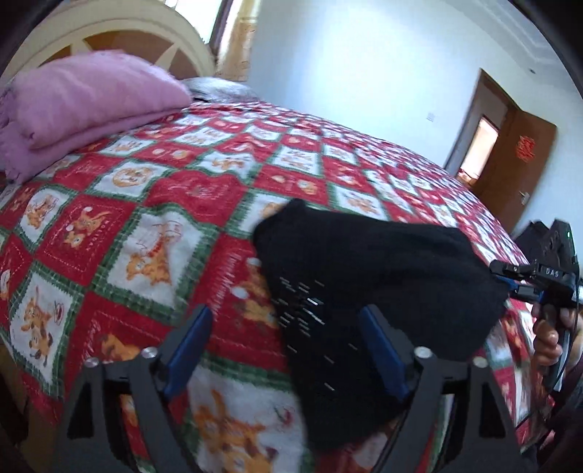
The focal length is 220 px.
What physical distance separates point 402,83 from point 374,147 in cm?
173.1

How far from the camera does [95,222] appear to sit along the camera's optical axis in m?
0.149

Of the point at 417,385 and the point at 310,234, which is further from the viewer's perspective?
the point at 310,234

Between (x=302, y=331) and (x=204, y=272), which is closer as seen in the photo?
(x=302, y=331)

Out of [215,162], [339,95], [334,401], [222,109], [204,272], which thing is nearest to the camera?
[334,401]

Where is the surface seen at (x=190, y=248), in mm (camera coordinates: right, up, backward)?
(-66, 0, -148)

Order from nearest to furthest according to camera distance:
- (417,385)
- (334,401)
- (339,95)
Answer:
(417,385)
(334,401)
(339,95)

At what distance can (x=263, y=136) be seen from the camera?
0.456m

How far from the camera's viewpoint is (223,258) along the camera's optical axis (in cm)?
15.9

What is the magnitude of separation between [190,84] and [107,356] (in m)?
1.165

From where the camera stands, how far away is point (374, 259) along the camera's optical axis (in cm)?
14.9

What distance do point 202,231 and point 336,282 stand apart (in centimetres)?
10.8

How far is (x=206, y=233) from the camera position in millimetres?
167

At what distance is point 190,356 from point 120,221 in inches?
5.88

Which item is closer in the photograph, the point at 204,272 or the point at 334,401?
the point at 334,401

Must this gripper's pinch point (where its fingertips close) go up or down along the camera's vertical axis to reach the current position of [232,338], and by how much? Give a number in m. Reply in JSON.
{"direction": "down", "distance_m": 0.020}

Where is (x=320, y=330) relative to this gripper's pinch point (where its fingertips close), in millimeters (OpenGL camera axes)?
(20, -10, 17)

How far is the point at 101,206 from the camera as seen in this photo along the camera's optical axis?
0.163 metres

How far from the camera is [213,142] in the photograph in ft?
1.150

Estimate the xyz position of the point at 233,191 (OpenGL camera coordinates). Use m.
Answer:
(-0.054, 0.060, -0.228)

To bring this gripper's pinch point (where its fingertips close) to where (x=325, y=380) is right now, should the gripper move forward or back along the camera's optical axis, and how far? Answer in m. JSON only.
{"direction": "back", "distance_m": 0.033}

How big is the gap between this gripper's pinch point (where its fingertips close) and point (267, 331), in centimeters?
2.0

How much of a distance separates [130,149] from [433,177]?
3.497 feet

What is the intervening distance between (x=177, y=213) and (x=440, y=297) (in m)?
0.217

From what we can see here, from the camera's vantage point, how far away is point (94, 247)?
0.134m

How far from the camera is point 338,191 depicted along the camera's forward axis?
0.306 meters

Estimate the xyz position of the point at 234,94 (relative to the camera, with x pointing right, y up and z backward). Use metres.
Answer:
(-0.261, 0.808, -0.952)
